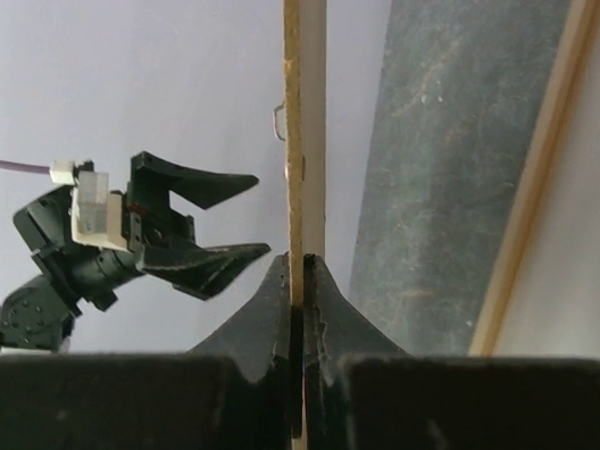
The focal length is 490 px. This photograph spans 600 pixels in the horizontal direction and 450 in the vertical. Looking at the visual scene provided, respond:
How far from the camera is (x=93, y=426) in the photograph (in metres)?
0.031

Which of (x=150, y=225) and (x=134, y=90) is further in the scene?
(x=134, y=90)

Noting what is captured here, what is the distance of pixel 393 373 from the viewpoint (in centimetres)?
3.3

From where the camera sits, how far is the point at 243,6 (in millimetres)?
795

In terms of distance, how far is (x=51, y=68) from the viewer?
76.0 cm

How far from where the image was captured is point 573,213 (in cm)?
33.3

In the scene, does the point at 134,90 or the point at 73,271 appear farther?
the point at 134,90

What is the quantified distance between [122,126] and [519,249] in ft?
2.128

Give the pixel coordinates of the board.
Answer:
[303, 106]

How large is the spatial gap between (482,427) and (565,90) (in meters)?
0.362

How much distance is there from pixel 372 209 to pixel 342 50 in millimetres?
292

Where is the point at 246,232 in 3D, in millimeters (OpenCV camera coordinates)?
(-94, 12, 859)

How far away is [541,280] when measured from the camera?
0.359 meters

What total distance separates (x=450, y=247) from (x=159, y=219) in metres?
0.291

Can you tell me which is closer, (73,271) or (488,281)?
(488,281)

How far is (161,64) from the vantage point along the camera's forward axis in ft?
2.585

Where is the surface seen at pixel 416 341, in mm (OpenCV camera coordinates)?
(130, 130, 551)

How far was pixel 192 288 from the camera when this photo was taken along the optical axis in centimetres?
46.3
